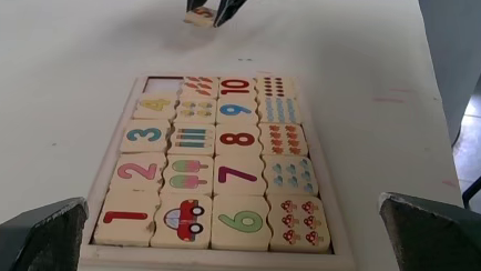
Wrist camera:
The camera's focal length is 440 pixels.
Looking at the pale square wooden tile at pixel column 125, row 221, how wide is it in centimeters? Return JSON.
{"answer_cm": 2.7}
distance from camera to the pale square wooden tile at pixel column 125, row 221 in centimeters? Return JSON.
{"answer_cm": 21.4}
